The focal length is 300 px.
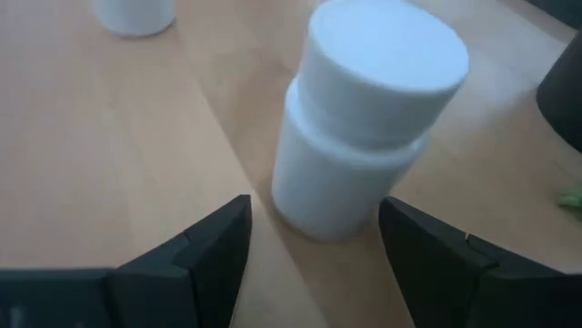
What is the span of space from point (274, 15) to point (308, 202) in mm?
156

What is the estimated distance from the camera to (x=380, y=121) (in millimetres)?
61

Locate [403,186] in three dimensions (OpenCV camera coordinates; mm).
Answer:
(49, 9, 129)

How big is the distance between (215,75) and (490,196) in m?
0.146

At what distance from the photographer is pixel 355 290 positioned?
10.2cm

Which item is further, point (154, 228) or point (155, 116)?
point (155, 116)

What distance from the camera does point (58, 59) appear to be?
0.151 m

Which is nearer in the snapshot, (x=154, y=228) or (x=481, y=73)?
(x=154, y=228)

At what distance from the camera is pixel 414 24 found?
2.75 inches

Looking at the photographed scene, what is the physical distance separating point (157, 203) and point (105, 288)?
0.081 meters

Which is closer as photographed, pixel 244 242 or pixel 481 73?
pixel 244 242

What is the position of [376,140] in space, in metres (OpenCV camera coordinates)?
(0.019, -0.005, 0.066)

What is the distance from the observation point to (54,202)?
0.352 ft

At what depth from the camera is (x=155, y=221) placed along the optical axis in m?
0.107

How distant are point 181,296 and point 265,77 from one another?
0.430 ft

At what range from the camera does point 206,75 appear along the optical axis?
0.513ft

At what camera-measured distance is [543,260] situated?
0.381 ft

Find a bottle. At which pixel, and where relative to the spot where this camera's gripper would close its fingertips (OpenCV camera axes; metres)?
[365, 118], offset (0.005, -0.028, -0.048)
